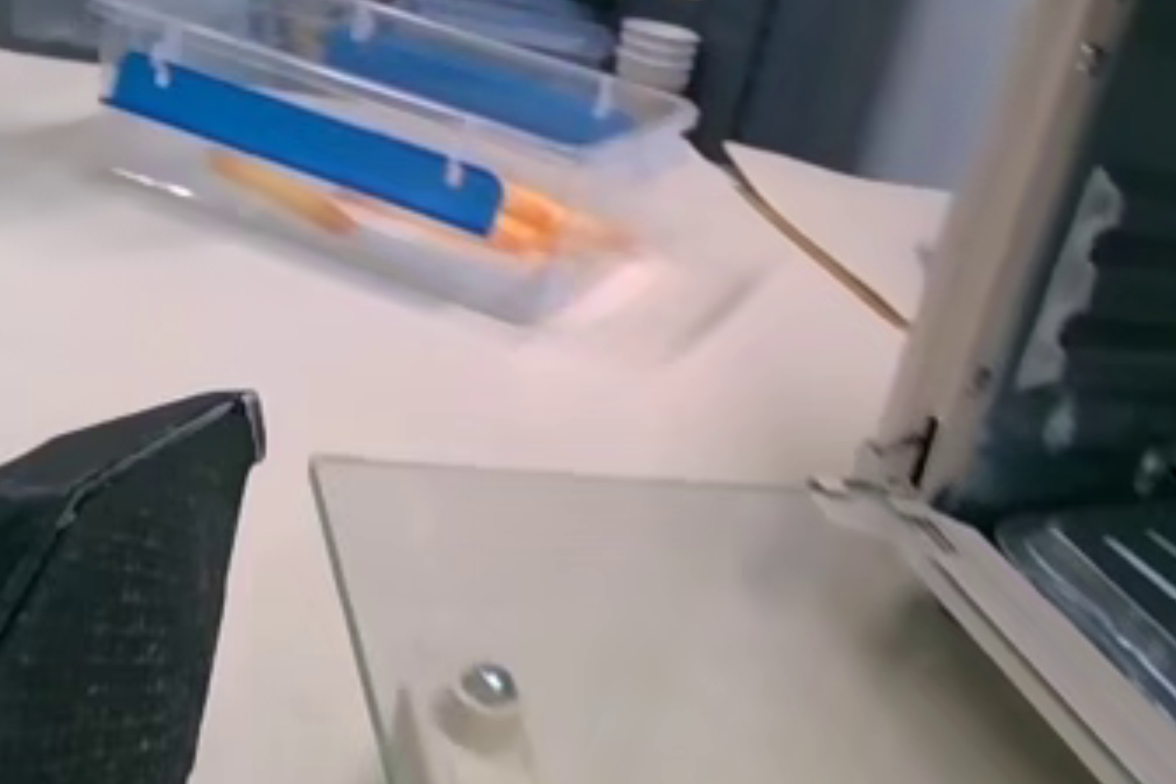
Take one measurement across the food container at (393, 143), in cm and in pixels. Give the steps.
True span ≈ 24.5 cm
Edge pixels: (103, 51), (657, 228)
Apparent span = √((657 - 103)² + (228 - 51)²) = 582 px
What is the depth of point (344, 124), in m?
0.463
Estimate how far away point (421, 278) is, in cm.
48.6
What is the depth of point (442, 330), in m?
0.464
